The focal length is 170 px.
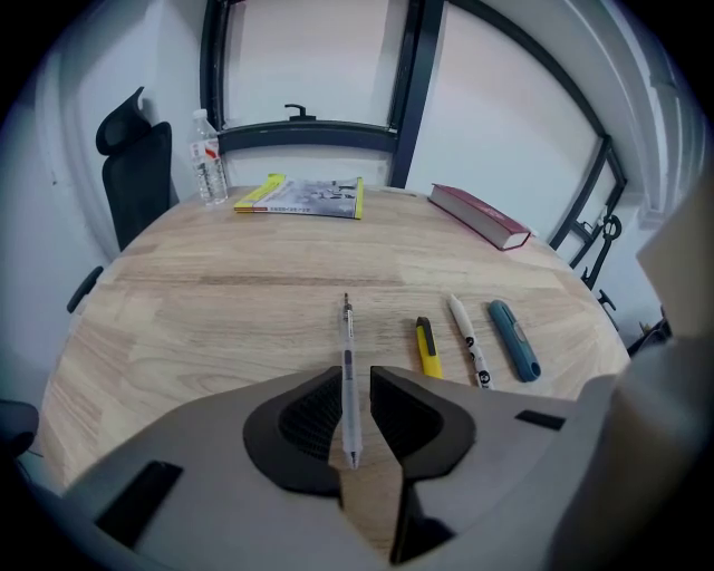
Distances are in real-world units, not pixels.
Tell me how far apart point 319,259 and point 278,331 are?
108 mm

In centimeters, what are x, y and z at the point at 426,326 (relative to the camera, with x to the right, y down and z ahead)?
(6.3, 3.8, 14.6)

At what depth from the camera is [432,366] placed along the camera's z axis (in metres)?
0.12

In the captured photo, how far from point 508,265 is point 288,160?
953 millimetres

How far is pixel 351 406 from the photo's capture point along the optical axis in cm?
11.0

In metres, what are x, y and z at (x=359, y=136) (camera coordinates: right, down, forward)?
(0.010, -0.657, 0.602)

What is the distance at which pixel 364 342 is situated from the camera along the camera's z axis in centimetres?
14.5

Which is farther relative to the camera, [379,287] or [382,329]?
[379,287]

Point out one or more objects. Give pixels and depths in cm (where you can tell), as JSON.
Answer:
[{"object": "desk", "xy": [202, 302], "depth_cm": 14.7}, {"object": "yellow marker", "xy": [426, 347], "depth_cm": 13.4}, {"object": "clear pen", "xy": [347, 336]}]

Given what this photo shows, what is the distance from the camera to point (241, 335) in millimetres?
133

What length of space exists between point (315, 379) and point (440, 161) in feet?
3.20

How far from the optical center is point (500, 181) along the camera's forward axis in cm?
71.6

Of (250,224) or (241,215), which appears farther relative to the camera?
(241,215)

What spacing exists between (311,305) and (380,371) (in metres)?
0.10

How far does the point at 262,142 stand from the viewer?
57.6cm

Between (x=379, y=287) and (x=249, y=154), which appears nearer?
(x=379, y=287)

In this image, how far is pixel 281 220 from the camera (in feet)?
0.92

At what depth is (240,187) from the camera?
41.7 centimetres
